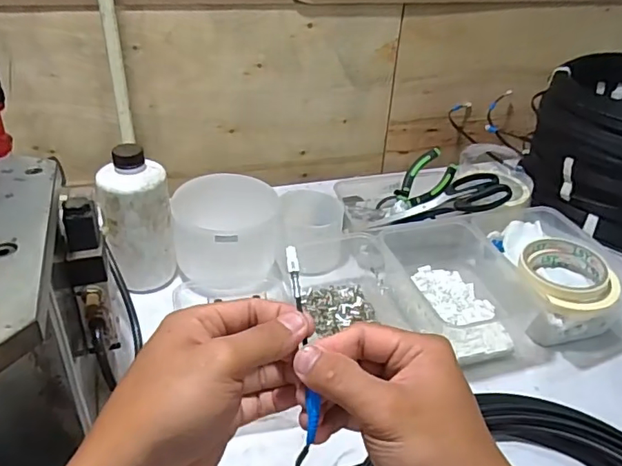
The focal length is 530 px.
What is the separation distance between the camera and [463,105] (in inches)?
38.74

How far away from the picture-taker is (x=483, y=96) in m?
1.007

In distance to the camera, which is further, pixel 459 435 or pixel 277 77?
pixel 277 77

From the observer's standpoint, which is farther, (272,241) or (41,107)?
(41,107)

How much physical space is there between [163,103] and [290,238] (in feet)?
1.179

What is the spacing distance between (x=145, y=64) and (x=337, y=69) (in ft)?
1.009

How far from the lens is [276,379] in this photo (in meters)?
0.324

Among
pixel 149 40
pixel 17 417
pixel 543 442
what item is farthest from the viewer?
pixel 149 40

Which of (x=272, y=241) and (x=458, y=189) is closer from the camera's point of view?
(x=272, y=241)

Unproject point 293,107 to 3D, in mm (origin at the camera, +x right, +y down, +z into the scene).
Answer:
(-30, -214, 899)

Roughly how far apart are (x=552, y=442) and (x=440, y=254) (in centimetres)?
26.5

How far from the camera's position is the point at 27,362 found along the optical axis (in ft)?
1.092

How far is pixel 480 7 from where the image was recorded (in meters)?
0.894

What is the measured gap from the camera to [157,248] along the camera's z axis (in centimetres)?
58.2

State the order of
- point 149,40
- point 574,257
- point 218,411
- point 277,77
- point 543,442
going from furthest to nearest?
point 277,77 > point 149,40 > point 574,257 > point 543,442 > point 218,411

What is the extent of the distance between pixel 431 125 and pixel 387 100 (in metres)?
0.114

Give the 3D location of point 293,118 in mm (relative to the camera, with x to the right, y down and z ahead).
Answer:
(-30, -198, 911)

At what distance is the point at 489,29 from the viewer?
36.67 inches

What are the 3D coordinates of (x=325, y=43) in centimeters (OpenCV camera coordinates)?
(2.3, -30.7, 84.9)

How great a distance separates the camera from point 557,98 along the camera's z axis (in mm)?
721

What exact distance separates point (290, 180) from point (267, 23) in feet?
0.938

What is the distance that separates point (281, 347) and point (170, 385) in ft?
0.203

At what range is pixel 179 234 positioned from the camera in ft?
1.943
